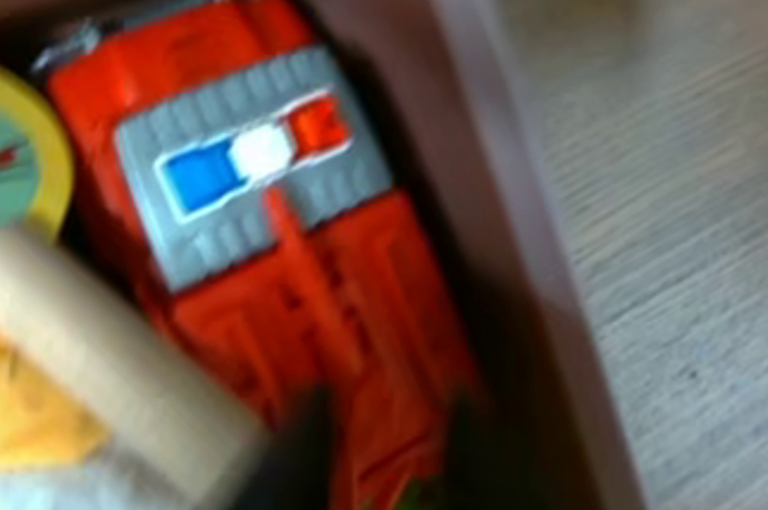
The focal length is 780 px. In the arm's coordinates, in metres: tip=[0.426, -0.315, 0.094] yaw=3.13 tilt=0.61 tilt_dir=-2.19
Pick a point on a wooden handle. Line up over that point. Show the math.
Wooden handle: pixel (170, 413)
Going straight down, the gripper lands at: (317, 361)
Offset right in the image ~ -0.023 m
Offset up in the image ~ -0.004 m
Image right, in the arm's axes = (cos(yaw), sin(yaw)) = (cos(3.13), sin(3.13)) = (-1.000, 0.012)
Image up, in the arm's axes = (-sin(yaw), cos(yaw)) = (-0.012, -1.000)
Move = offset right * image right + offset up * image up = -0.023 * (-1.000, 0.012) + (-0.004) * (-0.012, -1.000) = (0.023, 0.004) m
New position = tip + move = (0.426, -0.315) + (0.023, 0.004) = (0.449, -0.311) m
Length of the move = sqrt(0.023**2 + 0.004**2) = 0.023 m
Lined up before moving (within 0.02 m)? 0.023 >= 0.02, so no
